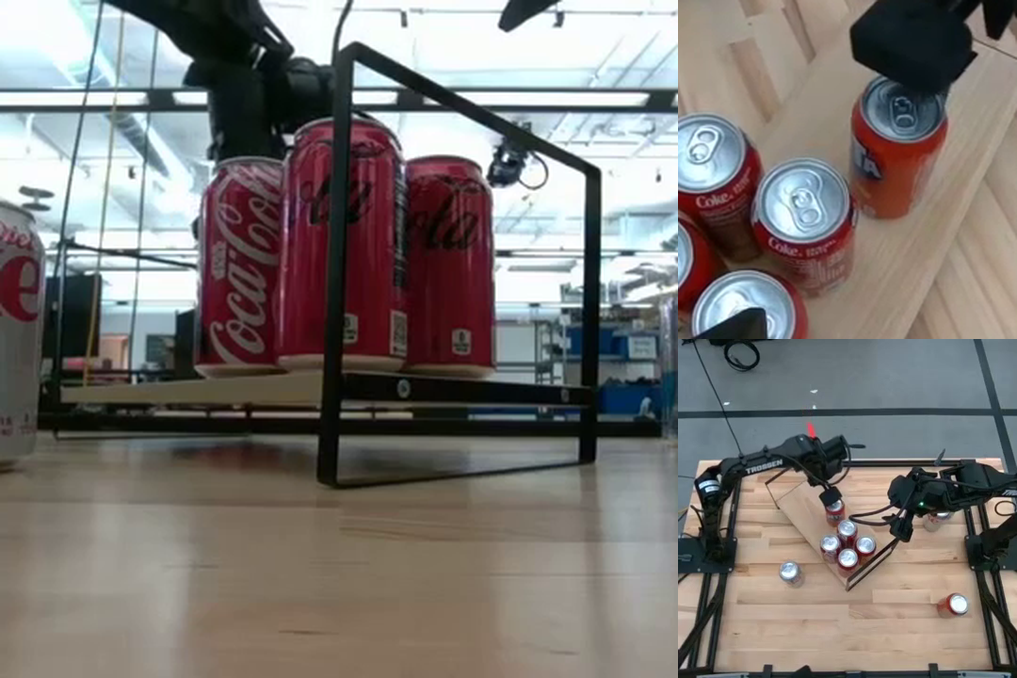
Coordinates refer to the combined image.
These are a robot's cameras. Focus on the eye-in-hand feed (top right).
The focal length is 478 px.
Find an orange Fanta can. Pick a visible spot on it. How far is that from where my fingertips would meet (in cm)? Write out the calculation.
Where the fingertips would meet: pixel (918, 323), depth ≈ 10.9 cm
Orange Fanta can: pixel (890, 145), depth ≈ 30.0 cm
Forward = object depth − fingertip depth = 30.0 − 10.9 = 19.1 cm
Right of the fingertips ≈ 0.1 cm
Down from the fingertips ≈ -8.0 cm
Distance = √(forward² + right² + down²) = √(19.1² + 0.1² + (-8.0)²) = 20.7 cm
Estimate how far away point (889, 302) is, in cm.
38.9
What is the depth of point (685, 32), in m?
0.52
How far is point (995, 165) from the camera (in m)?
0.49
